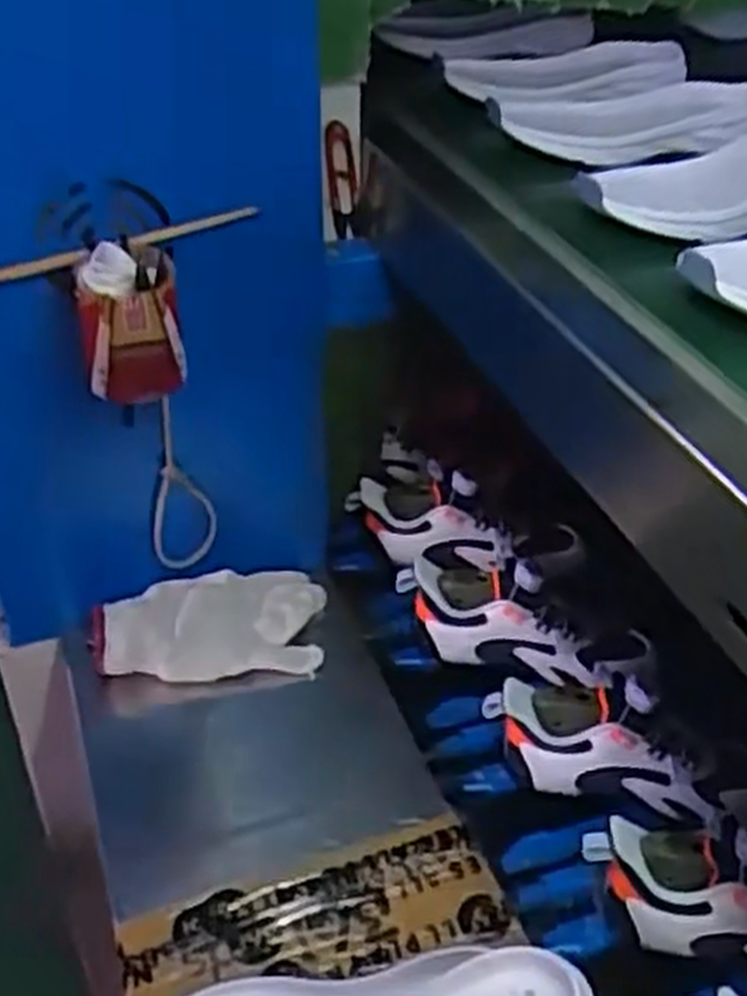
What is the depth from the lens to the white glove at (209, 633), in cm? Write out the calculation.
Opposite edges: (93, 625), (323, 609)
Real size across the view ≈ 18.8 cm
Size in pixels = √((323 − 93)² + (625 − 609)²) = 231 px
Focal length ≈ 1060 px
Distance = focal length × real size ÷ size in pixels = 1060 × 18.8 ÷ 231 = 86.3 cm
